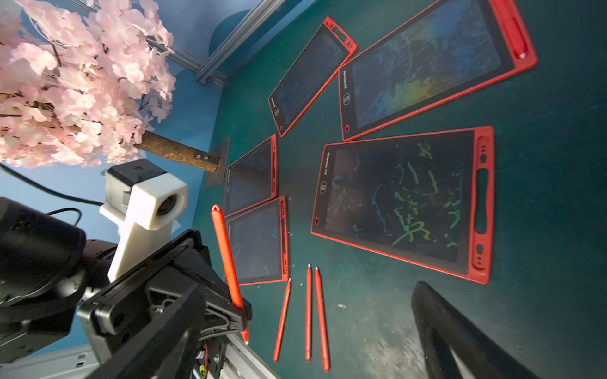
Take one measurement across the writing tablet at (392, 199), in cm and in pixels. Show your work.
Actual size ≈ 22.3 cm
Edge pixels: (315, 196), (492, 205)
Size in pixels = √((492 - 315)² + (205 - 196)²) = 177 px
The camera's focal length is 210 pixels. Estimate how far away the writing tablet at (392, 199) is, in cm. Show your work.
Distance from the camera = focal length · actual size / size in pixels = 210 · 22.3 / 177 = 26.5 cm
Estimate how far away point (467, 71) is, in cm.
24.6
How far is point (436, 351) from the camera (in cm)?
8.2
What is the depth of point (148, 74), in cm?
41.5
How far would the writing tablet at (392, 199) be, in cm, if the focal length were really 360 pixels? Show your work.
Distance from the camera = focal length · actual size / size in pixels = 360 · 22.3 / 177 = 45.4 cm
